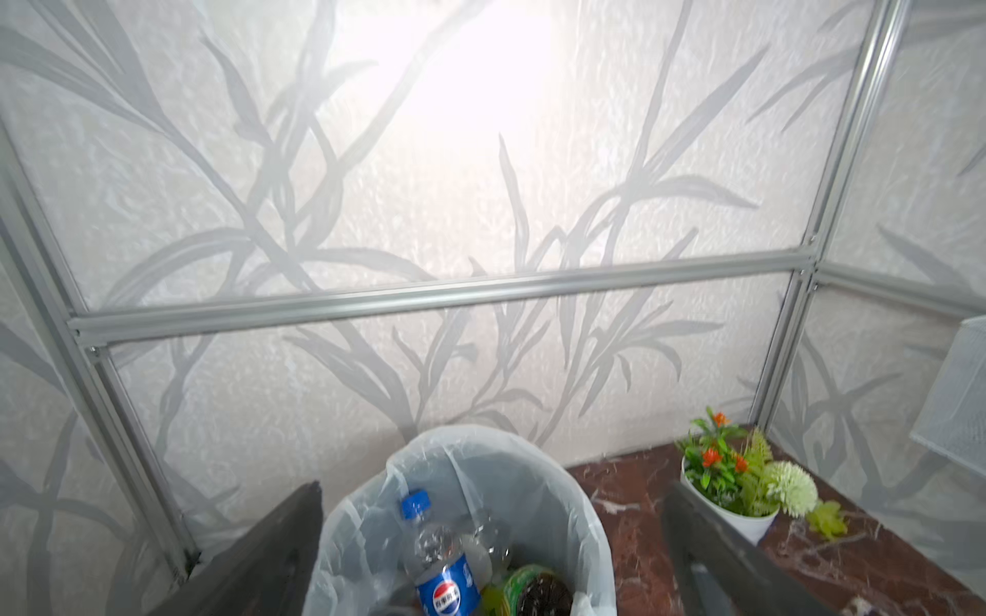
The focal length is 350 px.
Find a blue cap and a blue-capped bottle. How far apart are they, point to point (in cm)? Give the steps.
Blue cap: at (416, 503), depth ≈ 37.0 cm
Blue-capped bottle: at (436, 565), depth ≈ 34.9 cm
Difference in the image plane ≈ 5.4 cm
Depth difference = 37.0 - 34.9 = 2.1 cm
Total distance = √(difference in the image plane² + depth difference²) = √(5.4² + 2.1²) = 5.8 cm
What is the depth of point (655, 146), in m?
0.56
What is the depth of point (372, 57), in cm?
42.7
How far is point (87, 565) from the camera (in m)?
0.44
